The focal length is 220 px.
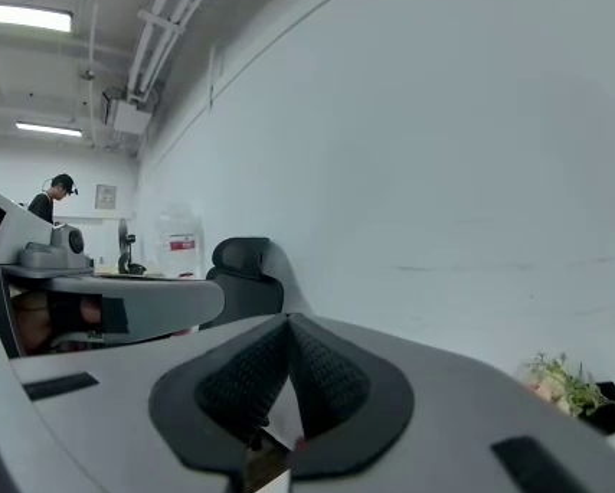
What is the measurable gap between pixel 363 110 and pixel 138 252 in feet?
15.939

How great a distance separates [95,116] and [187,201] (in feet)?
10.040

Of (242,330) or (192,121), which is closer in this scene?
(242,330)

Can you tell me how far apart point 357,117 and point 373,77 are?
14.5 centimetres

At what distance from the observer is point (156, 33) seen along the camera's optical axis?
1.292 m

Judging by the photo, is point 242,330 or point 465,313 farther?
point 465,313

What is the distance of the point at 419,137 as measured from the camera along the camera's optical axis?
504mm

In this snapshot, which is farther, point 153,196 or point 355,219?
point 153,196

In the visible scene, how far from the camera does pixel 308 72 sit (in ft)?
2.332

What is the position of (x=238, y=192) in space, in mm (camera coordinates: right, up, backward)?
(-366, 281, -1085)

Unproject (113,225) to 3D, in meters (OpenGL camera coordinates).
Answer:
(-4.318, 0.301, -3.786)

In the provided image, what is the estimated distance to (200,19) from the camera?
5.008ft

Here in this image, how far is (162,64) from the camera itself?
1.351 metres

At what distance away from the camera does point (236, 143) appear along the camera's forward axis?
107.5cm

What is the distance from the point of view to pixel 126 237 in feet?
10.422

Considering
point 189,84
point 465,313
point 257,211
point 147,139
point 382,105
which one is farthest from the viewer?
point 147,139

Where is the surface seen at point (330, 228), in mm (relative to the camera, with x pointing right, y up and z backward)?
(77, 59, -722)

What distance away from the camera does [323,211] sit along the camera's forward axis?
2.412 feet

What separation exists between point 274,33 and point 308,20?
26.5 centimetres

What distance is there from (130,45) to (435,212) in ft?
11.769

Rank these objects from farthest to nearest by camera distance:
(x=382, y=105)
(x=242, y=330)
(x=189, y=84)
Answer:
(x=189, y=84)
(x=382, y=105)
(x=242, y=330)

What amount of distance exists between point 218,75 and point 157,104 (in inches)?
95.78

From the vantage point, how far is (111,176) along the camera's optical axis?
361.2cm
